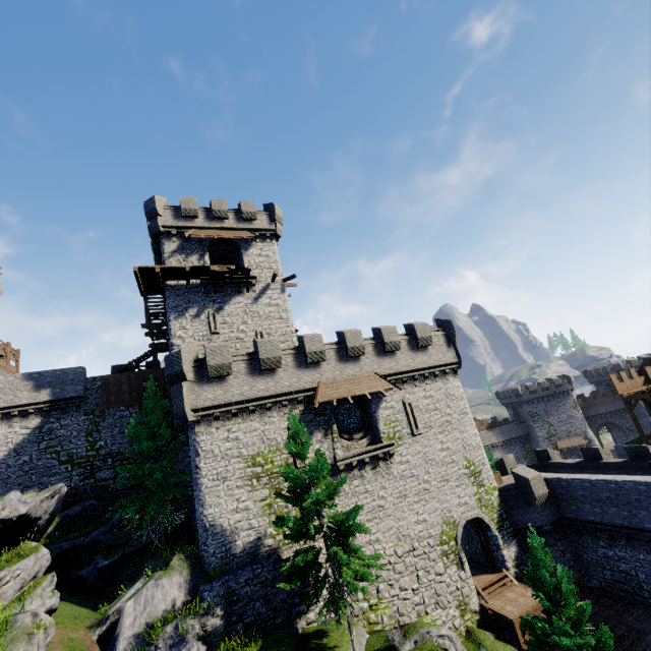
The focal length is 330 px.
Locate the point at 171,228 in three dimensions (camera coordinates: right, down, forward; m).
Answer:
(-12.87, -8.11, 27.19)

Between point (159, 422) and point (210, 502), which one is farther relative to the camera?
point (159, 422)

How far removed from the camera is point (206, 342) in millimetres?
25156

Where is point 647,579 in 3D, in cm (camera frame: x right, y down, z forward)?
(1868, 1473, 1889)

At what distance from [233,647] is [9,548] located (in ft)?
41.1

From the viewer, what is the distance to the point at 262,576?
1606cm

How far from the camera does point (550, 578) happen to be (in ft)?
44.0

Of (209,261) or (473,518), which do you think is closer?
(473,518)

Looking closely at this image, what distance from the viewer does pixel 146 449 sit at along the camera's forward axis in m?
22.8

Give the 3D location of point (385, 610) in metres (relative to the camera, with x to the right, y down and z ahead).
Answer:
(3.12, 14.97, 17.08)

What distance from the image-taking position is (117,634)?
13938 millimetres

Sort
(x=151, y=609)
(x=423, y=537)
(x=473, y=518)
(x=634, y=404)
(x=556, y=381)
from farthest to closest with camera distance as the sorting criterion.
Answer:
(x=556, y=381) → (x=634, y=404) → (x=473, y=518) → (x=423, y=537) → (x=151, y=609)

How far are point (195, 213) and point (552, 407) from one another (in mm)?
72132

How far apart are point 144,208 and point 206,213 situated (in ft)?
16.0

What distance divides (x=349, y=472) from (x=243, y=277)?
1746 cm

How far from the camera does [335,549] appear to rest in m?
13.6

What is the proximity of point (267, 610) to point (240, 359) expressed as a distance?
1243 centimetres

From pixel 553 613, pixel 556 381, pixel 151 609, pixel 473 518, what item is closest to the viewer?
pixel 553 613

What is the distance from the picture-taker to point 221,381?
1884 cm

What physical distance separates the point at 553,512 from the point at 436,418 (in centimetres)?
999

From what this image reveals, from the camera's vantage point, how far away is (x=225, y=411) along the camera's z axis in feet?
60.6

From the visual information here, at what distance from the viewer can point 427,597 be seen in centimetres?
1827

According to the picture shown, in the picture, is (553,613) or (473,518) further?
(473,518)
